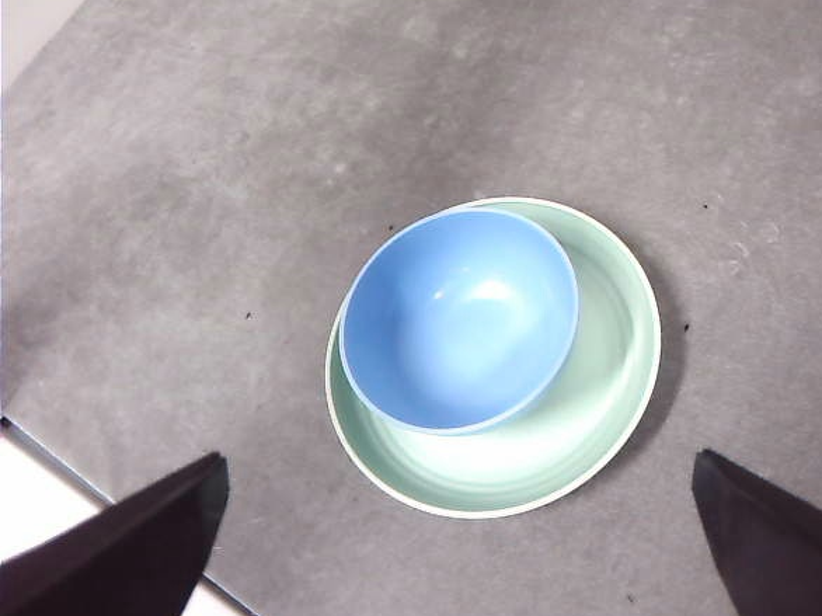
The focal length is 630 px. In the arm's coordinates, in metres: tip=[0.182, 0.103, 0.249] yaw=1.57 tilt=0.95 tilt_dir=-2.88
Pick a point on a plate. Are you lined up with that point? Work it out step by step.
Plate: at (507, 469)
Going straight down, the gripper lands at: (616, 606)
Gap right in the image: about -0.051 m
Gap up in the image: about 0.070 m
Image right, in the arm's axes = (cos(yaw), sin(yaw)) = (cos(1.57), sin(1.57)) = (0.001, 1.000)
Image up, in the arm's axes = (-sin(yaw), cos(yaw)) = (-1.000, 0.001)
Move = gap right * image right + gap up * image up = -0.051 * (0.001, 1.000) + 0.070 * (-1.000, 0.001) = (-0.070, -0.051) m
Target = tip + move = (0.182, 0.103) + (-0.070, -0.051) = (0.112, 0.052) m
Length of the move = sqrt((-0.070)^2 + (-0.051)^2) = 0.087 m
Lined up (within 0.02 m)? 0.087 >= 0.02, so no
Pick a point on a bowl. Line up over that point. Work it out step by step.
Bowl: at (463, 308)
Going straight down, the gripper lands at: (616, 606)
Gap right in the image: about -0.074 m
Gap up in the image: about 0.174 m
Image right, in the arm's axes = (cos(yaw), sin(yaw)) = (cos(1.57), sin(1.57)) = (0.001, 1.000)
Image up, in the arm's axes = (-sin(yaw), cos(yaw)) = (-1.000, 0.001)
Move = gap right * image right + gap up * image up = -0.074 * (0.001, 1.000) + 0.174 * (-1.000, 0.001) = (-0.174, -0.074) m
Target = tip + move = (0.182, 0.103) + (-0.174, -0.074) = (0.008, 0.029) m
Length of the move = sqrt((-0.174)^2 + (-0.074)^2) = 0.189 m
Lined up already (within 0.02 m)? 0.189 >= 0.02, so no
